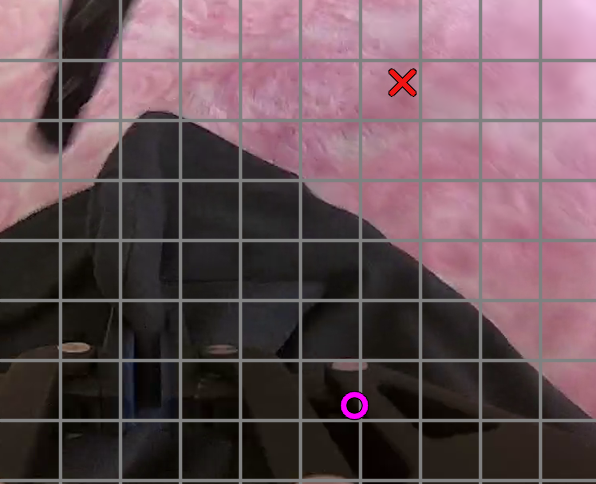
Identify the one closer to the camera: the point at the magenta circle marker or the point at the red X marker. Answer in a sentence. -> That would be the point at the magenta circle marker.
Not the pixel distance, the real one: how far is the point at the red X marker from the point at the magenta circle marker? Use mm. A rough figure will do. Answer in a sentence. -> I get 311 mm.
